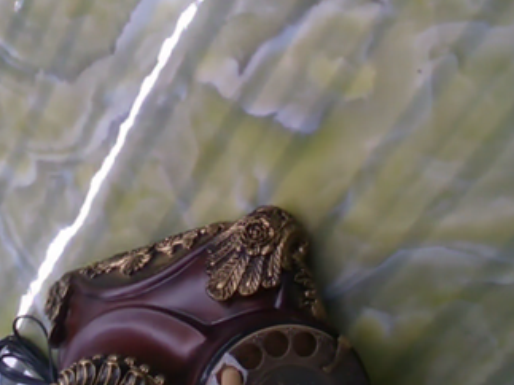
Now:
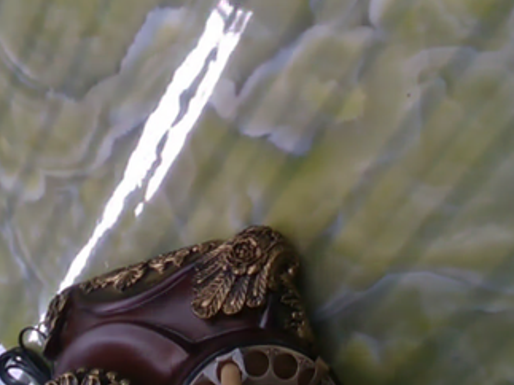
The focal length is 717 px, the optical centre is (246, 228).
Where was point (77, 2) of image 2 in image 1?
out of view
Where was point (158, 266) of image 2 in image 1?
[166, 249]
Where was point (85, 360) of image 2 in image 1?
[97, 346]
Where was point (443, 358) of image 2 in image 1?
[455, 331]
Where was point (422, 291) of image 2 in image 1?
[434, 266]
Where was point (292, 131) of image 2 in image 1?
[299, 109]
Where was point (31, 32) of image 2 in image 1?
[17, 12]
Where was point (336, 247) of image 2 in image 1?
[345, 225]
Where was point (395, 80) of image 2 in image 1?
[405, 56]
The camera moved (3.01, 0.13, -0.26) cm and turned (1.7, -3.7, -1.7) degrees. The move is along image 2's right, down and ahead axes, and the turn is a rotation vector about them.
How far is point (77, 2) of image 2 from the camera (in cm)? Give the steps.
Match in image 1: out of view, so can't triangulate
Estimated depth ~ 44.9 cm
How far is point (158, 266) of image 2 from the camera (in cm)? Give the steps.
Match in image 1: (166, 249)
Lens distortion: small
With the camera's turn undone = (166, 249) rotated by (-1.7, 3.7, 1.7) degrees = (212, 268)
Shift in x = 212 - 158 = 54 px
Pixels from centre = 212 - 246 = -34 px
Depth = (focal length * move right - pixels from centre * move ahead) / shift = (717 * 3.01 - (-34) * (-0.26)) / 54 = (2158.17 - 8.84) / 54 = 2149.33 / 54 = 39.8 cm
